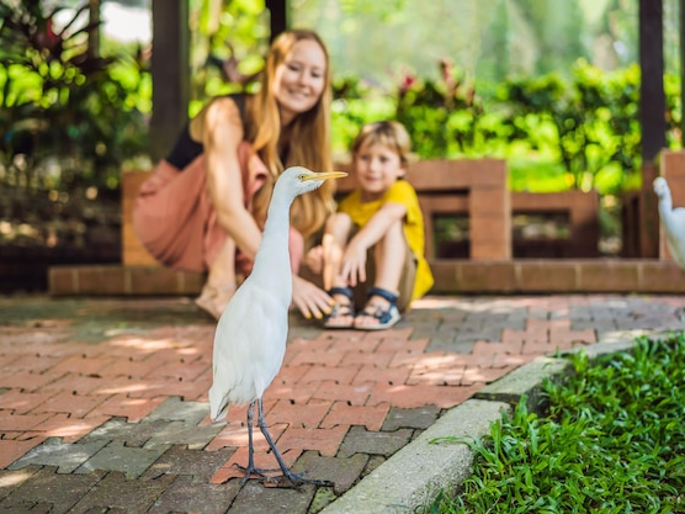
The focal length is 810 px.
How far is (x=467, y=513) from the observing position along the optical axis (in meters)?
2.07

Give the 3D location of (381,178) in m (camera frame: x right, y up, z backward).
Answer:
(0.20, 0.41, -4.20)

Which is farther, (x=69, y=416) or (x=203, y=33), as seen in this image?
(x=203, y=33)

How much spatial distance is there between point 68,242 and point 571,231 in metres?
4.42

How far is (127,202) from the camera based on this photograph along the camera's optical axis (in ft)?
19.0

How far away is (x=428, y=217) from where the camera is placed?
6042 millimetres

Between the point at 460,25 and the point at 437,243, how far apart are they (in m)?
4.99

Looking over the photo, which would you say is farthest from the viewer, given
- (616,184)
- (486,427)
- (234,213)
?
(616,184)

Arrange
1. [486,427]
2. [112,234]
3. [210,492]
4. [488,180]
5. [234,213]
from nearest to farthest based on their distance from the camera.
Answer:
[210,492], [486,427], [234,213], [488,180], [112,234]

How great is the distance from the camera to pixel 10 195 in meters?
7.31

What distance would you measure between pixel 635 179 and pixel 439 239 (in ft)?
7.15

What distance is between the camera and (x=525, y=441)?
2403mm

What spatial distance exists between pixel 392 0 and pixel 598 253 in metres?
6.48

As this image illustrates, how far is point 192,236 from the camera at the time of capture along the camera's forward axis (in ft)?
13.9

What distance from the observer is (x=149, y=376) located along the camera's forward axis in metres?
3.01

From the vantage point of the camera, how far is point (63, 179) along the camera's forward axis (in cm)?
783

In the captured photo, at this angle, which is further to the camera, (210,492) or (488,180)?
(488,180)

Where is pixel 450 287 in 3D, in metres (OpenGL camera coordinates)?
(0.74, -0.21, -5.56)

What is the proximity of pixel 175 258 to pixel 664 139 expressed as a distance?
12.4ft

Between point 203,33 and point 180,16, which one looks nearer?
point 180,16

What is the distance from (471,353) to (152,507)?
1821mm

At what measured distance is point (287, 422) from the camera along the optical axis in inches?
96.6

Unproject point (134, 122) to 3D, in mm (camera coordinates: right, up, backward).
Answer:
(-2180, 1411, -8471)
